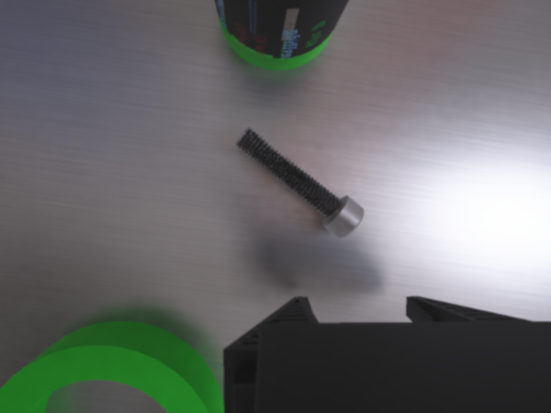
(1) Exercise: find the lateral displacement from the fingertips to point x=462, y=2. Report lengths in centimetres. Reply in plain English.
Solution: It comes to 5.9 centimeters to the right.
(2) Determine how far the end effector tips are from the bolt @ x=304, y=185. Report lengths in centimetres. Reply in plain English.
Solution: 6.1 centimeters away.
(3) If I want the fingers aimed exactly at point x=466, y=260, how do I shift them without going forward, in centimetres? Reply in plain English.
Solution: Move 6.3 centimeters to the right and 1.7 centimeters up to align with point x=466, y=260.
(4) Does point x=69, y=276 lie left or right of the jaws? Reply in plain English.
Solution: left
